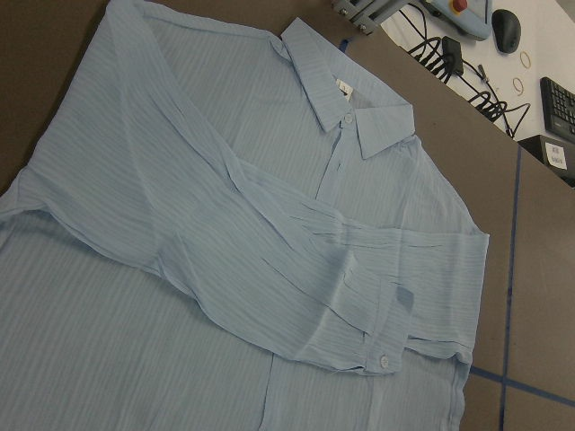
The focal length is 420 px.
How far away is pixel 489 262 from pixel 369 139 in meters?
0.28

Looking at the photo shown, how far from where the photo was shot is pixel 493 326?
61.2 centimetres

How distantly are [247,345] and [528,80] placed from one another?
1.01 m

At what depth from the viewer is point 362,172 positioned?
0.52 meters

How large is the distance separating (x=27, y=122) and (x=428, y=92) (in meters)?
0.52

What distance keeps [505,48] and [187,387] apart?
1016 mm

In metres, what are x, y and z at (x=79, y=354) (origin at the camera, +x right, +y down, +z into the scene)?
(-0.158, 0.103, 0.316)

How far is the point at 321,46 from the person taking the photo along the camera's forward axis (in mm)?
512

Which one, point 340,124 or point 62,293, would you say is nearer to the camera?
point 62,293

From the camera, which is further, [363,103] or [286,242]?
[363,103]

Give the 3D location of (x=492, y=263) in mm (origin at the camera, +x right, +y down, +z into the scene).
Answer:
(312, 70, 637)

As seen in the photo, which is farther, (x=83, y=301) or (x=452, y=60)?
(x=452, y=60)

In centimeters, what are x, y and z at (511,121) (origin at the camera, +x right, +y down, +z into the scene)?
(50.7, -21.8, 94.5)

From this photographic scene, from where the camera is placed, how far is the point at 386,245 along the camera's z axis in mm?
516

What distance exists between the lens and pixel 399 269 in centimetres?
52.1

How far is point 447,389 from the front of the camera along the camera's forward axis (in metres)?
0.53

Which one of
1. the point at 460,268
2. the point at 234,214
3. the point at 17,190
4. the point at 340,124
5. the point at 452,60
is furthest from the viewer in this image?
the point at 452,60

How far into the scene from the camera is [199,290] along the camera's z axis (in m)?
0.37

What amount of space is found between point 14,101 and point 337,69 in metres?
0.35

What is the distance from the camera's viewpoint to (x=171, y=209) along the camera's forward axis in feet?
1.23

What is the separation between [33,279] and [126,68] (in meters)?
0.20

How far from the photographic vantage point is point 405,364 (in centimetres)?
50.2

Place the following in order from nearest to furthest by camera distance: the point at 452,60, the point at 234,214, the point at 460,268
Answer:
1. the point at 234,214
2. the point at 460,268
3. the point at 452,60
